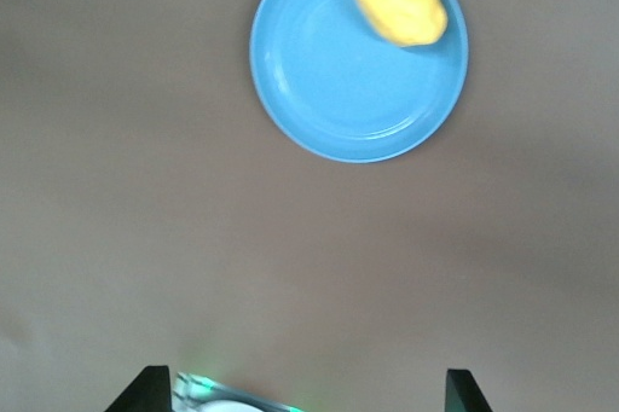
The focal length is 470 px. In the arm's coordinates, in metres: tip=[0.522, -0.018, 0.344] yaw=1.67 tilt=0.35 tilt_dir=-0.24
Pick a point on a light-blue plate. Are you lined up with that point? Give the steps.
Light-blue plate: pixel (358, 98)
Spot straight below the gripper: (369, 122)
Error right in the image ≈ -0.011 m
Error up in the image ≈ 0.024 m
Image right, in the arm's axes = (cos(yaw), sin(yaw)) = (cos(1.67), sin(1.67)) = (-0.099, 0.995)
Image up, in the arm's axes = (-sin(yaw), cos(yaw)) = (-0.995, -0.099)
Move = error right × image right + error up × image up = -0.011 × (-0.099, 0.995) + 0.024 × (-0.995, -0.099) = (-0.023, -0.013) m
Goal = tip + move = (0.522, -0.018) + (-0.023, -0.013) = (0.499, -0.031) m
Length of the move = √((-0.023)² + (-0.013)²) = 0.026 m
Lined up (within 0.02 m)? 0.026 ≥ 0.02, so no
